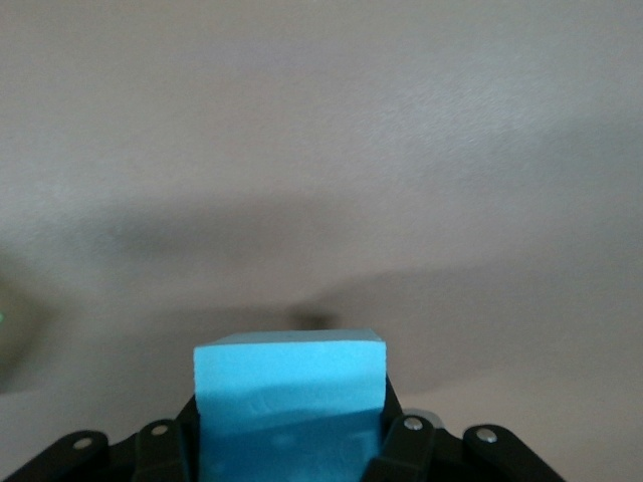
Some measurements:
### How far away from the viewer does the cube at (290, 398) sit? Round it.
About 12 cm.

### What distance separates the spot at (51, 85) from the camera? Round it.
About 20 cm.

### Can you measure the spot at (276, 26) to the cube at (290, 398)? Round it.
About 17 cm.

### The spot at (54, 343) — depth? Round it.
About 22 cm.

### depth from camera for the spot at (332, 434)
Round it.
About 12 cm.

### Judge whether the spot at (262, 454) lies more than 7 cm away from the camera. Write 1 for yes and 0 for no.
1

